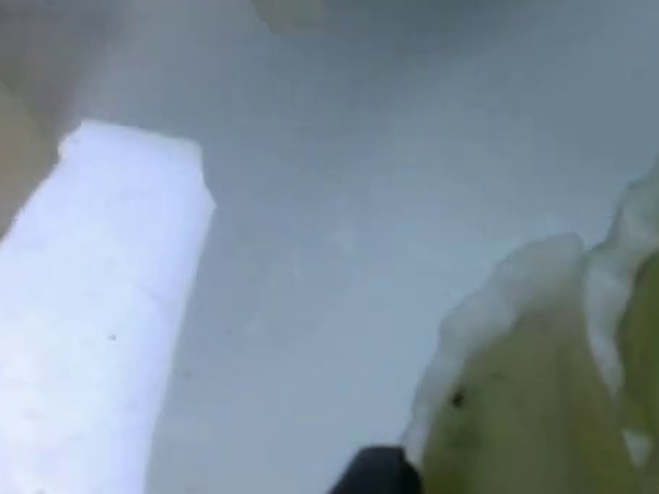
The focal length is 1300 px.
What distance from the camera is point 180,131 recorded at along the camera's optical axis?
146 mm

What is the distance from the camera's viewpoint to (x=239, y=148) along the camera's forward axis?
14.7 centimetres

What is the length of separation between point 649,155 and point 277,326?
4.7cm

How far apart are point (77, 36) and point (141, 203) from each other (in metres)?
0.02

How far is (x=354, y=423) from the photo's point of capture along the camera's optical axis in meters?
0.16

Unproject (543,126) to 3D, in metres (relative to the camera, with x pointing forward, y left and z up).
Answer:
(0.146, -0.024, 0.014)

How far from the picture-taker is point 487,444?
0.11 meters

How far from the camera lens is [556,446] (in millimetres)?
112

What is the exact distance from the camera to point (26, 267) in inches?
5.97

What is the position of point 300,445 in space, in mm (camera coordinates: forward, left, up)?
(160, 3, -24)

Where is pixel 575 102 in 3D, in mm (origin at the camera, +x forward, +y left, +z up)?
(145, -28, 16)

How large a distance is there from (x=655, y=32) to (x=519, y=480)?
0.189 feet

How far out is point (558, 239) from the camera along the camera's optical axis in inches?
5.76

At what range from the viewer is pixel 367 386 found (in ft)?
0.52

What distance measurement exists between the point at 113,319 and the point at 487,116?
0.05 m

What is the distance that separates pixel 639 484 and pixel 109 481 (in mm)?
72

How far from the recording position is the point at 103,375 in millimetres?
156

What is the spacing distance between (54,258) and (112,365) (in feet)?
0.05
